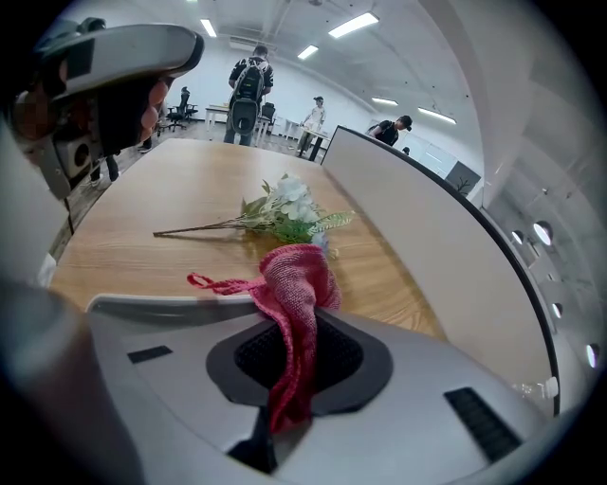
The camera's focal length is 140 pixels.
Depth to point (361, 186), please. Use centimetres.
Around 55.4cm.

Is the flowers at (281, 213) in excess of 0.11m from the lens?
Yes.

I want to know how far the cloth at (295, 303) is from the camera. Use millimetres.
Around 90mm.

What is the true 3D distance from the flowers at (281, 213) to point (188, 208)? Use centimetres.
Around 20.1cm.

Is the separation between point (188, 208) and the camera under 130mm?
No.

